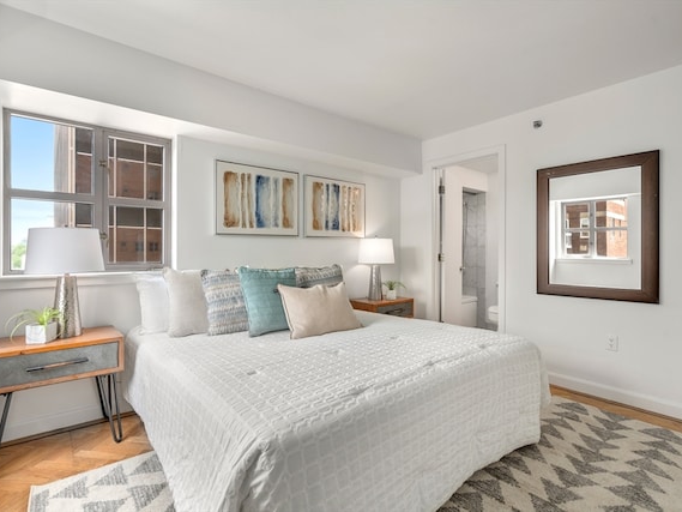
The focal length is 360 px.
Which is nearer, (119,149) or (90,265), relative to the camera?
(90,265)

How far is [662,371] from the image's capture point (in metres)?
2.72

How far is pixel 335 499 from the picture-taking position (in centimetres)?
112

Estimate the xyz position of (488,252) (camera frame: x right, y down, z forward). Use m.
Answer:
(2.25, -0.05, 5.65)

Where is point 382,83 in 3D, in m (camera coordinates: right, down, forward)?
(0.32, -1.33, 2.81)

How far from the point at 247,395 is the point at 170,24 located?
208 centimetres

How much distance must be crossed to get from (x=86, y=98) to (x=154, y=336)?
58.4 inches

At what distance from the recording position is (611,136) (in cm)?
294

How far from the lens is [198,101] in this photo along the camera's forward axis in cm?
255

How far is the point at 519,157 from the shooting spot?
3.47 metres

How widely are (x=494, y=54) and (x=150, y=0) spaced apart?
6.81ft

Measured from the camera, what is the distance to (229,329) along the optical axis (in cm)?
231

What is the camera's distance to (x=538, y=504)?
5.43ft

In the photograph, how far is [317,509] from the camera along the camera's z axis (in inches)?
42.3

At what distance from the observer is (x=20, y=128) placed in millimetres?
2253

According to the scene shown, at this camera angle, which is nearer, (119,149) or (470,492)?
(470,492)

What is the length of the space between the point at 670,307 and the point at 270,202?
10.4 ft

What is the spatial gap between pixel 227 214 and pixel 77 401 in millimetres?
1680

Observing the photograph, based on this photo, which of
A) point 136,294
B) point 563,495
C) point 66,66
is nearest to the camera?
point 563,495

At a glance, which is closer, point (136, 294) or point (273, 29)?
point (273, 29)

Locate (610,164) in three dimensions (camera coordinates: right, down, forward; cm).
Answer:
(211, -71, 292)

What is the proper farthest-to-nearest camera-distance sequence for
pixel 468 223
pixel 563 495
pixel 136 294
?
pixel 468 223, pixel 136 294, pixel 563 495

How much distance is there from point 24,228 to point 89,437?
1400 millimetres
